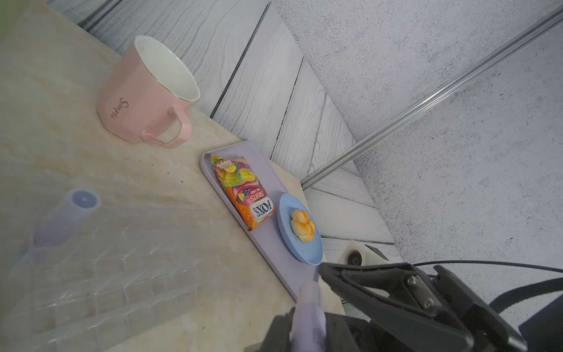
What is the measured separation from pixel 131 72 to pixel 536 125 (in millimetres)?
905

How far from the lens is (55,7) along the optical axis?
36.0 centimetres

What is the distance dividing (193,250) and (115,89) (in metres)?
0.203

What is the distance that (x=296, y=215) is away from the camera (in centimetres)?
57.3

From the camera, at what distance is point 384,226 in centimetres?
72.0

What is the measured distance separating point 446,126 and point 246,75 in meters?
0.644

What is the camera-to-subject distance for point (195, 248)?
1.052 feet

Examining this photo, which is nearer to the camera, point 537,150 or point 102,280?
point 102,280

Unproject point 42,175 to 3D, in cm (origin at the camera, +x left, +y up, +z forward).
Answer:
(22.3, -0.1, 23.1)

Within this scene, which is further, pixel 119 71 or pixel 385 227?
pixel 385 227

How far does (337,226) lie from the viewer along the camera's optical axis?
0.777 metres

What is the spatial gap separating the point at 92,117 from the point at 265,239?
0.319 m

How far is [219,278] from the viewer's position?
1.076 ft

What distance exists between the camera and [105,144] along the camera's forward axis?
0.981 feet

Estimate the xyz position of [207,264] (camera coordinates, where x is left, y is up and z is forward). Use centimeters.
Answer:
(10.5, -12.2, 32.4)

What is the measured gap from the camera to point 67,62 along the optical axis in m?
0.322

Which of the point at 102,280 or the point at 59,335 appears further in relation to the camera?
the point at 102,280

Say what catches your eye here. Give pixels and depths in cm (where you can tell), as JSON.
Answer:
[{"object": "lilac lipstick", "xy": [308, 322], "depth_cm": 7.9}, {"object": "clear organizer", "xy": [120, 260]}]
